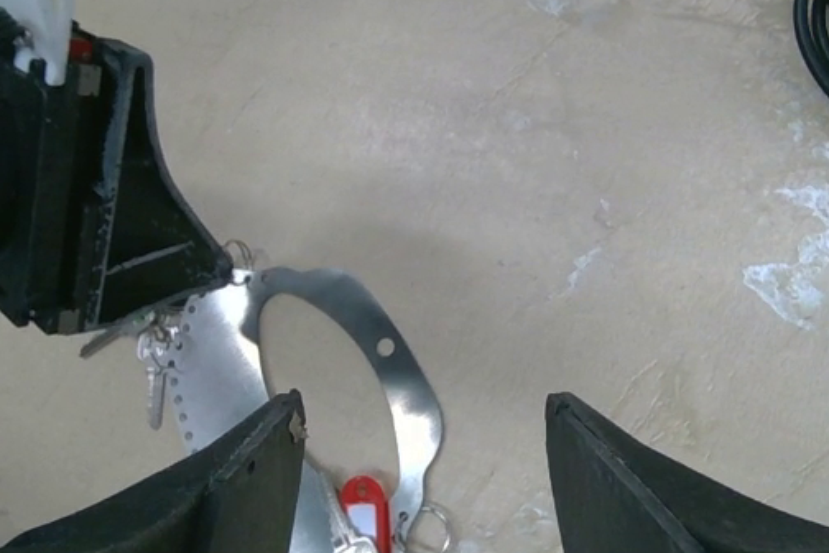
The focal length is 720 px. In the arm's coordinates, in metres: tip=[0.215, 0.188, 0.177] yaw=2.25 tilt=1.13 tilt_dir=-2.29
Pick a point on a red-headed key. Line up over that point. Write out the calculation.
Red-headed key: at (361, 496)
Going straight down, the gripper lands at: (562, 438)
Error right in the image ≈ -0.087 m
Error up in the image ≈ -0.024 m
Image right, in the arm's axes = (cos(yaw), sin(yaw)) = (cos(2.25), sin(2.25)) = (-0.628, 0.778)
Image up, in the arm's axes = (-sin(yaw), cos(yaw)) = (-0.778, -0.628)
Move = error right × image right + error up × image up = -0.087 × (-0.628, 0.778) + (-0.024) × (-0.778, -0.628) = (0.073, -0.053) m
Goal = tip + move = (0.215, 0.188) + (0.073, -0.053) = (0.288, 0.135) m
Distance to move = √(0.073² + (-0.053)²) = 0.090 m
Lined up to begin with (within 0.02 m)? 0.090 ≥ 0.02, so no
